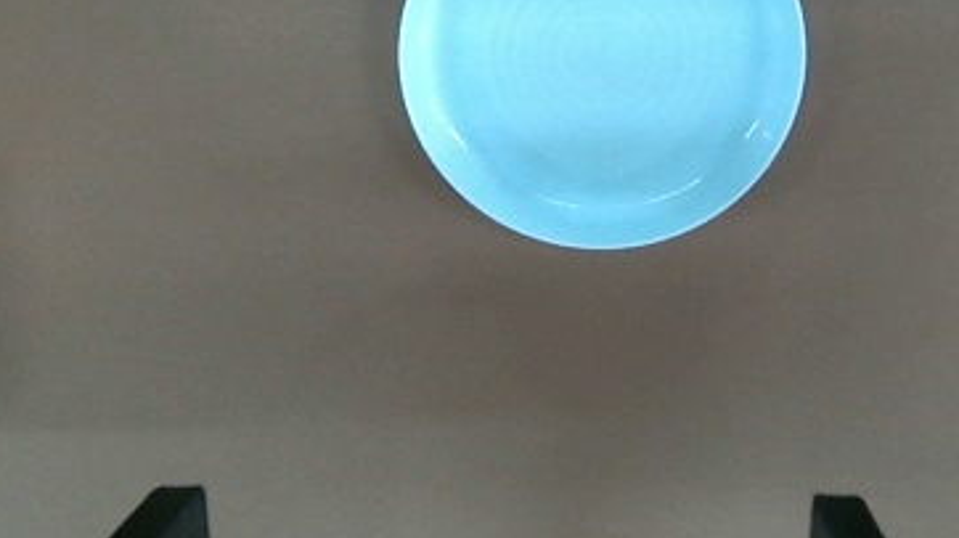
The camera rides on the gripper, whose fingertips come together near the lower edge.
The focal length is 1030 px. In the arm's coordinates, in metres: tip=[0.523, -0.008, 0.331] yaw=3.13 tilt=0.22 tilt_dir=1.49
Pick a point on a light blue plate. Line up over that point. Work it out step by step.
Light blue plate: pixel (600, 41)
Where the gripper would land: (566, 41)
Error right in the image: about 0.015 m
Error up in the image: about -0.001 m
Image right, in the arm's axes = (cos(yaw), sin(yaw)) = (cos(3.13), sin(3.13)) = (-1.000, 0.012)
Image up, in the arm's axes = (-sin(yaw), cos(yaw)) = (-0.012, -1.000)
Move = error right * image right + error up * image up = 0.015 * (-1.000, 0.012) + (-0.001) * (-0.012, -1.000) = (-0.015, 0.001) m
New position = tip + move = (0.523, -0.008) + (-0.015, 0.001) = (0.508, -0.007) m
Length of the move = sqrt((-0.015)^2 + 0.001^2) = 0.015 m
Lined up before moving (within 0.02 m)? 0.015 < 0.02, so yes
